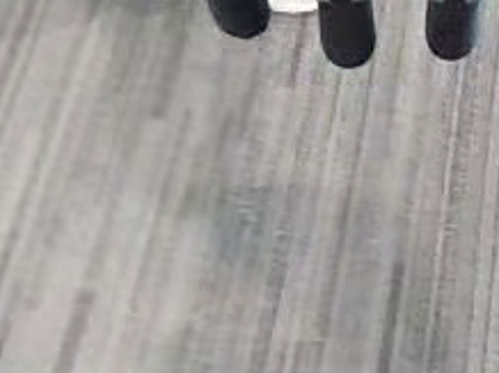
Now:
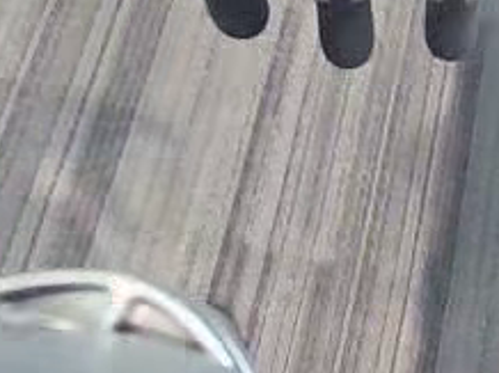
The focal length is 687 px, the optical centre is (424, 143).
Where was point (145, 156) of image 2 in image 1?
out of view
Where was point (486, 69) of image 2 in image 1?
out of view
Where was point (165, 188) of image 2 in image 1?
out of view
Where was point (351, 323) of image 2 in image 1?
out of view
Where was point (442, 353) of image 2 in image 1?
out of view
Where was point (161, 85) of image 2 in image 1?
out of view
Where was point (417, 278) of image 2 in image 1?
out of view
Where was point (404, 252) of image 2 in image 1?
out of view
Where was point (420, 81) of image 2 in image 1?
out of view
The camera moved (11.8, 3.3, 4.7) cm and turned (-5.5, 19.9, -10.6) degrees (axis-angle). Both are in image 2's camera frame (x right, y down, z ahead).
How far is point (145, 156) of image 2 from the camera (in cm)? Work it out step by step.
Same point in image 1: out of view, so can't triangulate
Depth ≈ 55.3 cm
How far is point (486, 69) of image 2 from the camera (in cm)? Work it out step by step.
Same point in image 1: out of view, so can't triangulate
Depth ≈ 69.0 cm
